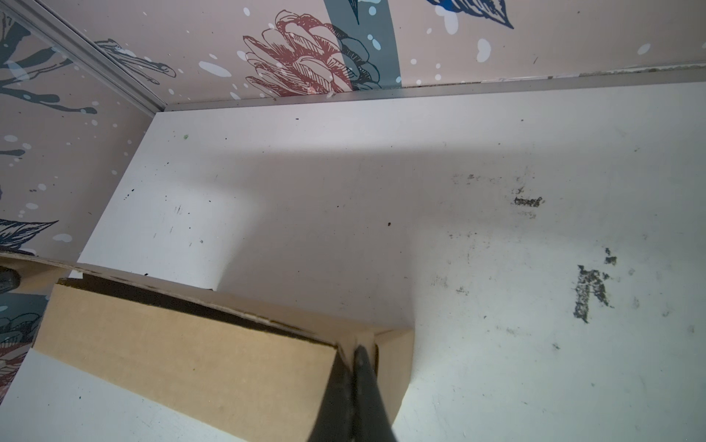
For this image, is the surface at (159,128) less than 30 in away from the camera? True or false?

True

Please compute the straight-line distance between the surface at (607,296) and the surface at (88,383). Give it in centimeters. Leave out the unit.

68.3

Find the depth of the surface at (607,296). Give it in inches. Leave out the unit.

8.6

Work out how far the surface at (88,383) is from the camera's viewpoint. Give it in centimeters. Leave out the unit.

38.7

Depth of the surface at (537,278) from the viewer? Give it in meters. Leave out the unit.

0.241

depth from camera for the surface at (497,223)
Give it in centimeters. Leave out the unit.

26.9

